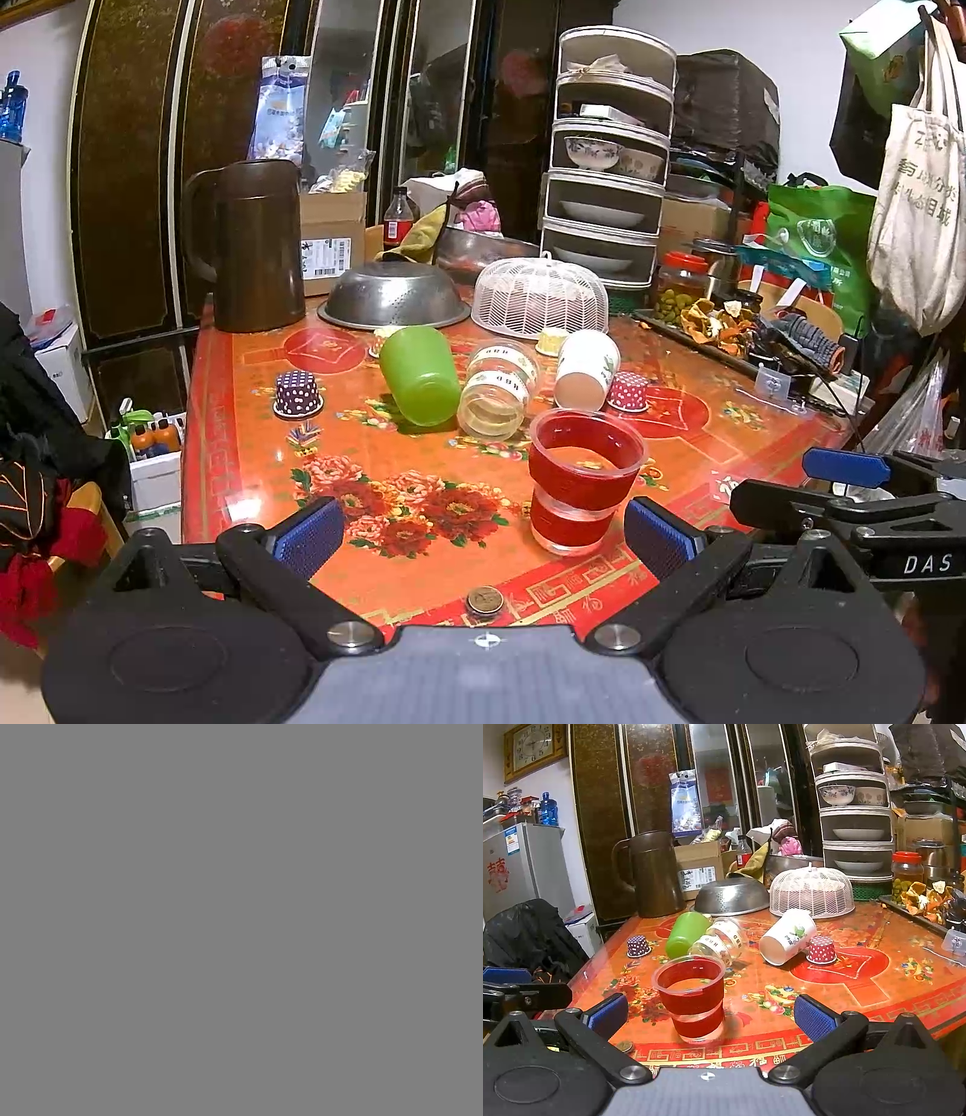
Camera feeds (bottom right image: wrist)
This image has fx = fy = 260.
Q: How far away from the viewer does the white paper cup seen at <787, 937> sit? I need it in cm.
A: about 36.7 centimetres
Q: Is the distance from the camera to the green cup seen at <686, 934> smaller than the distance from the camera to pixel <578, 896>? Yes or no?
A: yes
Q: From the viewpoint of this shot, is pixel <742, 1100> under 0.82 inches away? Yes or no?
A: no
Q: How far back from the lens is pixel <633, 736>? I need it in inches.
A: about 43.2 inches
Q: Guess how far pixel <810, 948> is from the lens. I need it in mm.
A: about 380 millimetres
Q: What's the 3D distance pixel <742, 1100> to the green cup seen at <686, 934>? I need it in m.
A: about 0.372 metres
